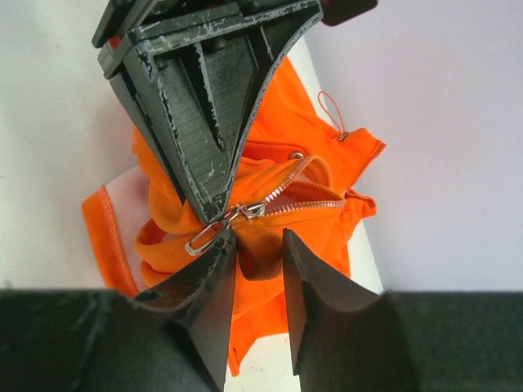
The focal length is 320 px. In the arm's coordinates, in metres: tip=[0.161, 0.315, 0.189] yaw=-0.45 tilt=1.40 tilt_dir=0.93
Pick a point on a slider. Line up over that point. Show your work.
Slider: pixel (249, 211)
Going straight down, the gripper lands at: (159, 263)
Gap right in the image: about 0.002 m
Gap up in the image: about 0.015 m
Image right, in the arm's axes = (cos(yaw), sin(yaw)) = (cos(-0.45), sin(-0.45)) = (0.900, -0.435)
Image up, in the arm's axes = (-sin(yaw), cos(yaw)) = (0.435, 0.900)
Move = gap right * image right + gap up * image up = 0.002 * (0.900, -0.435) + 0.015 * (0.435, 0.900) = (0.008, 0.013) m
New position = tip + move = (0.161, 0.315) + (0.008, 0.013) = (0.169, 0.328) m
Length of the move = sqrt(0.008^2 + 0.013^2) = 0.015 m
Already lined up (within 0.02 m)? 0.015 < 0.02, so yes
